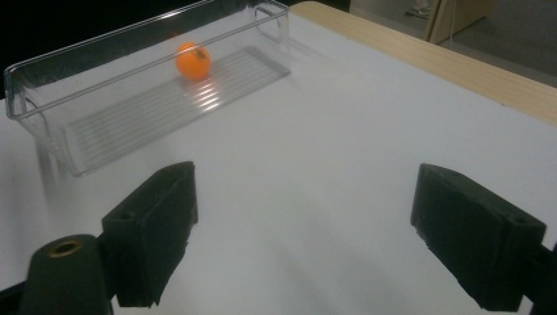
> How far into the scene is the surface at (89, 226), counting from the camera?
[1] 111 mm [2] 318 mm [3] 224 mm [4] 158 mm
[3]
> distance from the surface at (380, 83) to the surface at (555, 172)?
[1] 108 mm [2] 168 mm
[2]
> Which lies at the greater depth: the surface at (30, 141) or the surface at (555, 172)?
[1] the surface at (555, 172) [2] the surface at (30, 141)
[2]
> Report the point-to-point distance between the surface at (154, 42) and the surface at (464, 26).
[1] 1954 mm [2] 3308 mm [3] 5600 mm [4] 1154 mm
[1]
> the depth at the surface at (380, 83)?
[1] 464 mm [2] 315 mm
[2]
